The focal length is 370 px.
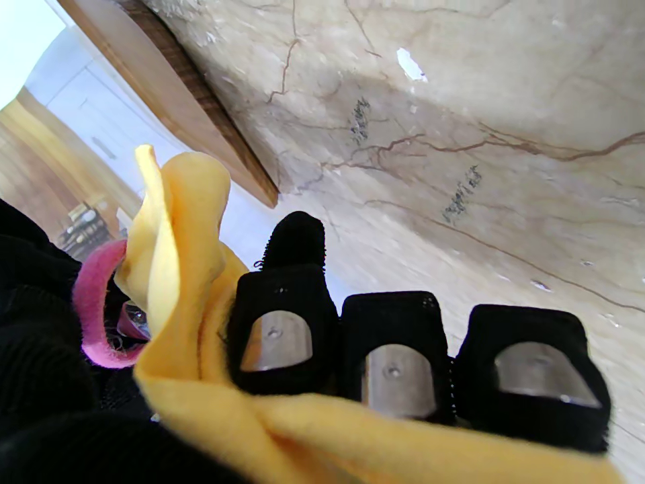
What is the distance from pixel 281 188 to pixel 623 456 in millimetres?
332

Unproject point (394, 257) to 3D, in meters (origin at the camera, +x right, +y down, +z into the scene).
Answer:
(0.052, 0.011, 0.267)

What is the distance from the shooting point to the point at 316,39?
14.1 cm

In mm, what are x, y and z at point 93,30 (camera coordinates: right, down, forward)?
(-269, -249, 441)

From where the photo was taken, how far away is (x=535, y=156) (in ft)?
0.338

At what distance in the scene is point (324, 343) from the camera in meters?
0.067

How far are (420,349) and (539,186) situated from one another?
76mm

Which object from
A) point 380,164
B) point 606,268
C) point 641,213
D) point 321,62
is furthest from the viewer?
point 380,164

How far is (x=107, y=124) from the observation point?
0.826 metres

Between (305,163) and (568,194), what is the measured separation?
0.590ft

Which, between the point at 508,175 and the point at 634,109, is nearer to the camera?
the point at 634,109

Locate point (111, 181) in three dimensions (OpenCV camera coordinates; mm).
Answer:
(-433, -124, 764)

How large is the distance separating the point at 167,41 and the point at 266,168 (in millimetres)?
130

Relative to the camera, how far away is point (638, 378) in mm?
145

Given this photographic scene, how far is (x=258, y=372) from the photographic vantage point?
63 mm

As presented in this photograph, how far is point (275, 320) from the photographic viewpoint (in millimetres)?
70

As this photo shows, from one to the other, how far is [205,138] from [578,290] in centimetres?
39.8

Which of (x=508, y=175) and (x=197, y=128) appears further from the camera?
(x=197, y=128)

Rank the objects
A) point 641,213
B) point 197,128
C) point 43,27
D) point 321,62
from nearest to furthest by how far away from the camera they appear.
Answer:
point 641,213, point 321,62, point 197,128, point 43,27

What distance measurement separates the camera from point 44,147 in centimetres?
82.7

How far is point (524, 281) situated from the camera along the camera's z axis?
0.515ft

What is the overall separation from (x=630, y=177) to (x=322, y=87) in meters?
0.119
